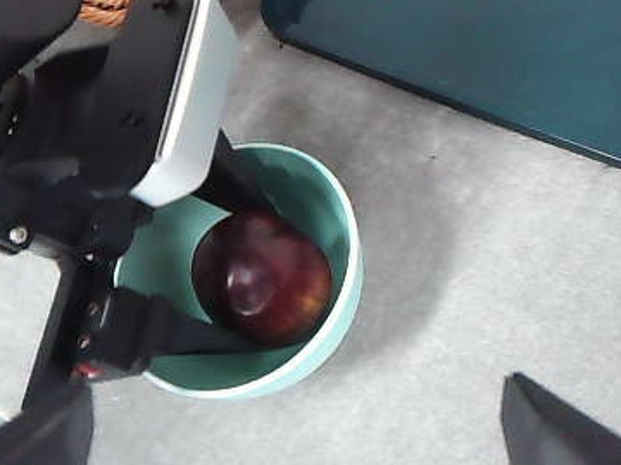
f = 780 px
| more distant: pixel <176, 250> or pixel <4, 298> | pixel <4, 298> |
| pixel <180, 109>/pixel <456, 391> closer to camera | pixel <180, 109> |
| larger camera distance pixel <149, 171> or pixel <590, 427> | pixel <149, 171> |
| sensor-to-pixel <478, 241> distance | 36 cm |
